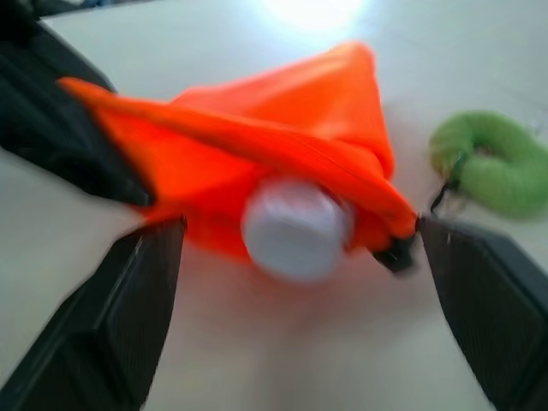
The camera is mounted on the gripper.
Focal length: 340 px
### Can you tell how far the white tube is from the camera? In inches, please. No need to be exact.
About 4 in from the camera.

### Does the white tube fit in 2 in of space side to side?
Yes

